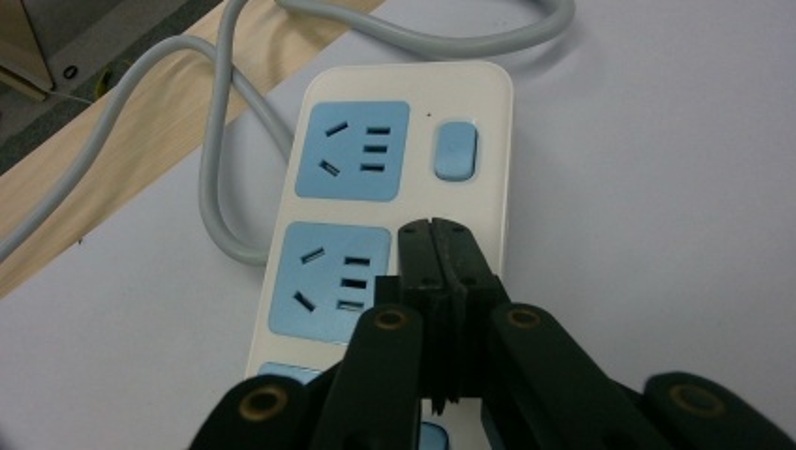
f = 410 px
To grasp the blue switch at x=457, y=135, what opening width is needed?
Roughly 12 mm.
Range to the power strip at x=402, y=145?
Roughly 126 mm.
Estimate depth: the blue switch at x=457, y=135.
About 121 mm.
